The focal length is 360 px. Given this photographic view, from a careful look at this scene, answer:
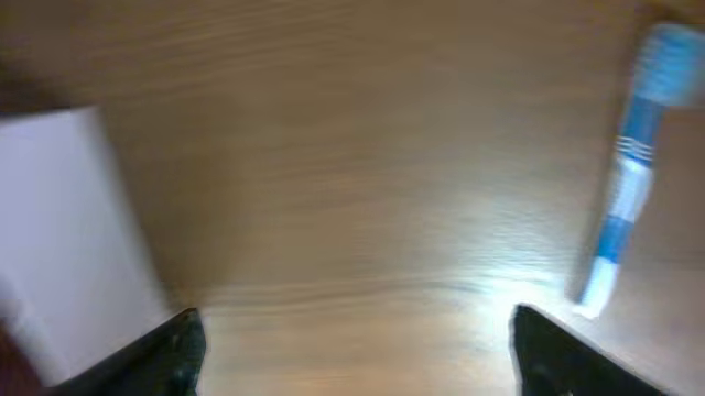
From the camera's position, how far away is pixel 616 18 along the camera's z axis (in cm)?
19.1

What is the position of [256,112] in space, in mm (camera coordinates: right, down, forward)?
(-57, -52, 219)

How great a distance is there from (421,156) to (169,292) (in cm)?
21.5

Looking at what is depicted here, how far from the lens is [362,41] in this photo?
0.201m

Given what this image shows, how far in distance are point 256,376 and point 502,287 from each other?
216 millimetres

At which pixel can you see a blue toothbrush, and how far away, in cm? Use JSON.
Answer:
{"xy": [625, 187], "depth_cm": 22.7}

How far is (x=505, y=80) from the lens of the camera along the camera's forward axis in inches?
8.11

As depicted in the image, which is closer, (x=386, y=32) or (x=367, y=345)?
(x=386, y=32)

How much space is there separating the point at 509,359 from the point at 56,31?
38.4cm

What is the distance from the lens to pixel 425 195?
23.5cm

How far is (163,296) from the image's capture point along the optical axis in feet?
0.906

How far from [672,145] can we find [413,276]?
180 millimetres

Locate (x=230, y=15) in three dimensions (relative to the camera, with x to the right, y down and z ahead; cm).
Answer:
(-6.7, -10.2, 19.9)

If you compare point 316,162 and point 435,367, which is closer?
point 316,162

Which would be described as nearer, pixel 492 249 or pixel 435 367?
pixel 492 249

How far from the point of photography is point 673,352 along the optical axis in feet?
0.903

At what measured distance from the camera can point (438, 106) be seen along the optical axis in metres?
0.213

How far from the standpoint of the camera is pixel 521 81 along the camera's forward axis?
20.6 centimetres
